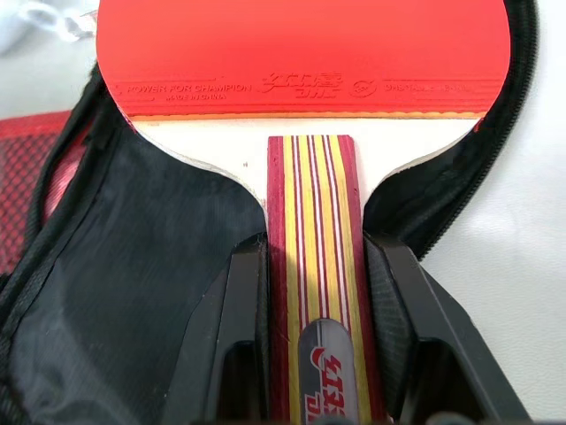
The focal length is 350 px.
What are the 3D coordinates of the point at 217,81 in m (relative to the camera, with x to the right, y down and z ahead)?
(-0.020, -0.043, 0.115)

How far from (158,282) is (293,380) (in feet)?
0.240

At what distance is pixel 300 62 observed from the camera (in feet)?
0.383

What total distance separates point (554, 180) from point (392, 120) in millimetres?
78

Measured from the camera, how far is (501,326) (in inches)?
4.67

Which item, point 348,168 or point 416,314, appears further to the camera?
point 348,168

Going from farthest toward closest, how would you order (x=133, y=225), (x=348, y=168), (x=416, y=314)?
(x=133, y=225), (x=348, y=168), (x=416, y=314)

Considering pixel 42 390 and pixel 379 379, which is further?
pixel 42 390

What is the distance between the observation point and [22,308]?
12.8 cm

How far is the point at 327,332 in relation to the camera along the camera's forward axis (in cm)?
7.4

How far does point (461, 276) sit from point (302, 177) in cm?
7.5

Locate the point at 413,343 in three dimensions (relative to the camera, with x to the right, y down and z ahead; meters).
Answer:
(0.023, 0.022, 0.059)

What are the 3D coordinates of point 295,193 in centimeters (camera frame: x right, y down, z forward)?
(0.5, -0.5, 9.1)

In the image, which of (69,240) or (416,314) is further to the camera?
(69,240)

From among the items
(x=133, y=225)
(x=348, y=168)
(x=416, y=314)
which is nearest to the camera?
(x=416, y=314)

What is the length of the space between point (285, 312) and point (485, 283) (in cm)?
8.7

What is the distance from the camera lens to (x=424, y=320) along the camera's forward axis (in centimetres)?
6.1

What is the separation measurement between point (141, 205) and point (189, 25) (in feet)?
0.231

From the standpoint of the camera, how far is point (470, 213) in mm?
134

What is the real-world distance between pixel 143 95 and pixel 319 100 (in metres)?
0.058

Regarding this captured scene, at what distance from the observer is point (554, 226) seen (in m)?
0.129

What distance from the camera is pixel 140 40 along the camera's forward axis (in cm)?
11.8

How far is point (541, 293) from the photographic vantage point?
0.121m
